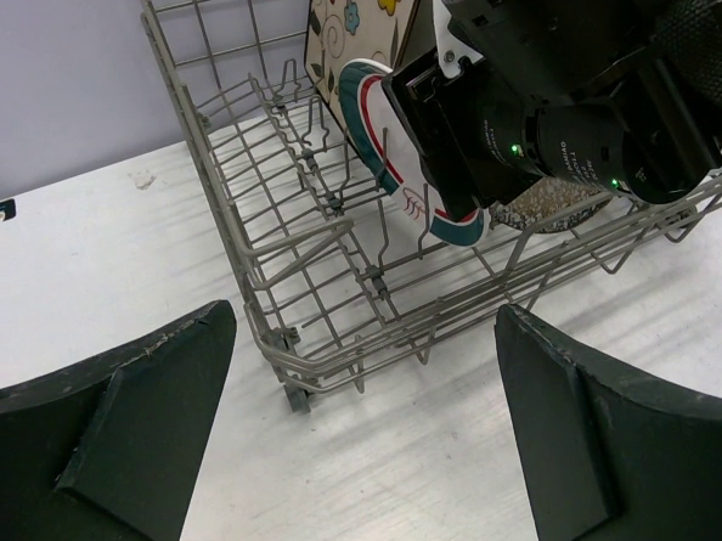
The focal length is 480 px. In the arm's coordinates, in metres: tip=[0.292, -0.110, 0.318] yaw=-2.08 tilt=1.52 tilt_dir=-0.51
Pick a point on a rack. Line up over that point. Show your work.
Rack: at (353, 292)
Where the gripper would land: (372, 496)
Error right in the image: about -0.023 m
Error up in the image: about 0.195 m
Image right, in the arm's axes = (cos(yaw), sin(yaw)) = (cos(-2.08), sin(-2.08)) = (-0.487, -0.873)
Image up, in the arm's axes = (-sin(yaw), cos(yaw)) = (0.873, -0.487)
Move = error right * image right + error up * image up = -0.023 * (-0.487, -0.873) + 0.195 * (0.873, -0.487) = (0.181, -0.075) m
Goal = tip + move = (0.292, -0.110) + (0.181, -0.075) = (0.473, -0.185) m
Length of the move = sqrt(0.181^2 + (-0.075)^2) = 0.196 m
Lined up already (within 0.02 m)? 0.196 >= 0.02, so no
